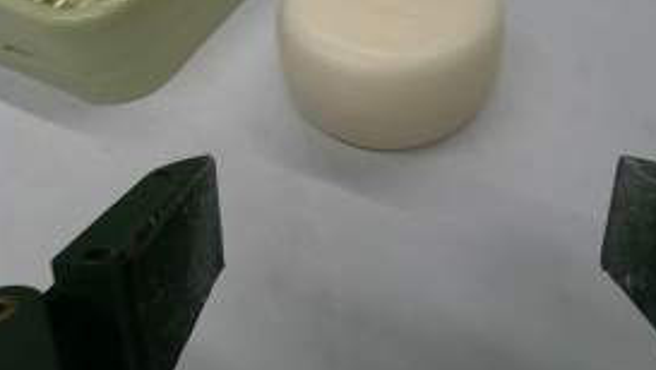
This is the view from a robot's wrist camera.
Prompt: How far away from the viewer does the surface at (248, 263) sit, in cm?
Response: ~14.3 cm

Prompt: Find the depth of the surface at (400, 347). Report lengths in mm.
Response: ~127 mm

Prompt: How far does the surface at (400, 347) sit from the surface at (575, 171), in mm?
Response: ~73 mm

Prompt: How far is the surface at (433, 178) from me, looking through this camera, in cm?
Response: ~15.1 cm

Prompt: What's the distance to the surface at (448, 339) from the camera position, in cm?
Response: ~12.7 cm

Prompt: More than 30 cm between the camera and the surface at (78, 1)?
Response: nope

